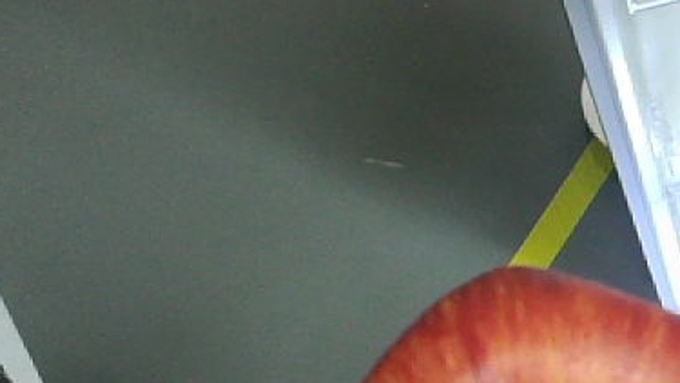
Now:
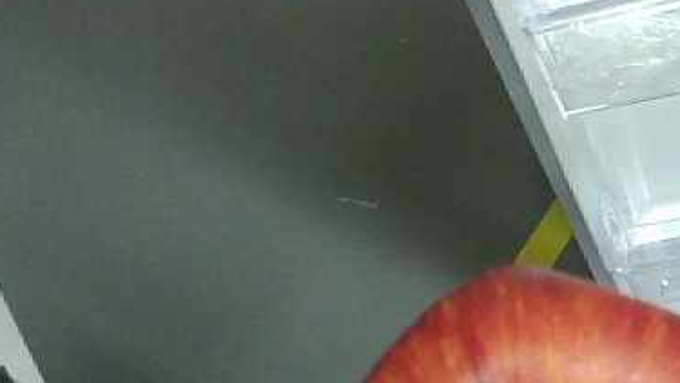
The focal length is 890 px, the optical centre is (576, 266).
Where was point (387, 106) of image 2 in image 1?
[412, 69]
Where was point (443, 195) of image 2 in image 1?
[469, 154]
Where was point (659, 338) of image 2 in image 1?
moved
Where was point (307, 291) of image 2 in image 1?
[335, 247]
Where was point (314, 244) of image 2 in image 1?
[341, 202]
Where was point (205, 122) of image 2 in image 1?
[231, 86]
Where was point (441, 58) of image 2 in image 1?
[466, 23]
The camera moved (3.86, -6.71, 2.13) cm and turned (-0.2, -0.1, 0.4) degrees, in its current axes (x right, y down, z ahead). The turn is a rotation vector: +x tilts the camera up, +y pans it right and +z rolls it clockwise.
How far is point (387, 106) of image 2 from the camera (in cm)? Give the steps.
Same point in image 1: (412, 69)
Lens distortion: small
With the camera's turn undone = (412, 69) rotated by (0.2, 0.1, -0.4) degrees = (412, 67)
Shift in y = 67 - 106 = -39 px
Pixels from centre = 67 - 266 = -199 px
Depth = (focal length * move down - pixels from centre * move ahead) / shift = (890 * (-6.71) - (-199) * 2.13) / (-39) = (-5971.9 - (-423.87)) / (-39) = -5548.03 / (-39) = 142.3 cm
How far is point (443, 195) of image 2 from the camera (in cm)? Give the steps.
Same point in image 1: (469, 154)
Lens distortion: small
With the camera's turn undone = (469, 154) rotated by (0.2, 0.1, -0.4) degrees = (470, 152)
Shift in y = 152 - 195 = -43 px
Pixels from centre = 152 - 266 = -114 px
Depth = (focal length * move down - pixels from centre * move ahead) / shift = (890 * (-6.71) - (-114) * 2.13) / (-43) = (-5971.9 - (-242.82)) / (-43) = -5729.08 / (-43) = 133.2 cm
